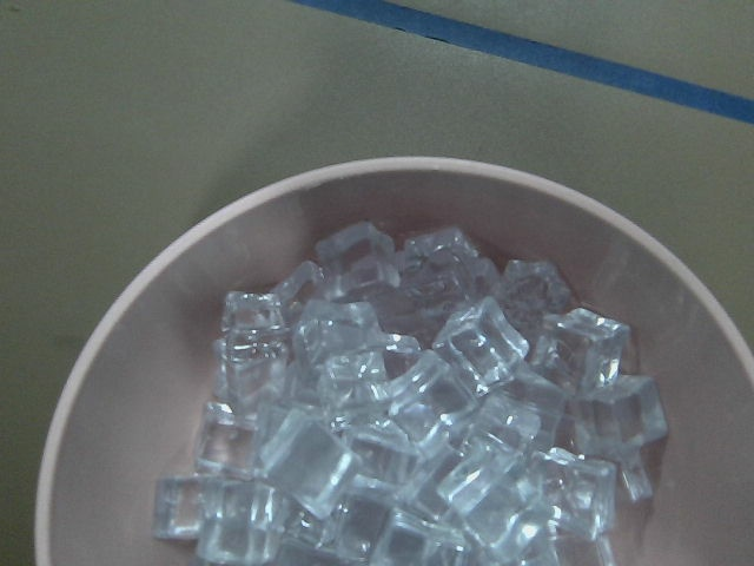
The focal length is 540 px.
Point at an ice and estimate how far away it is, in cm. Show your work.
Location: (477, 341)
Edge pixels: (455, 312), (506, 380)
Span in the image = sqrt((506 - 455)**2 + (380 - 312)**2) = 85 px
Physical span ~ 2.8 cm
Distance from the camera = focal length * physical span / span in the image = 540 * 2.8 / 85 = 17.8 cm
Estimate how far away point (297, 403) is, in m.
0.18
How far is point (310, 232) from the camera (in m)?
0.18
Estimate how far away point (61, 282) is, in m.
0.24
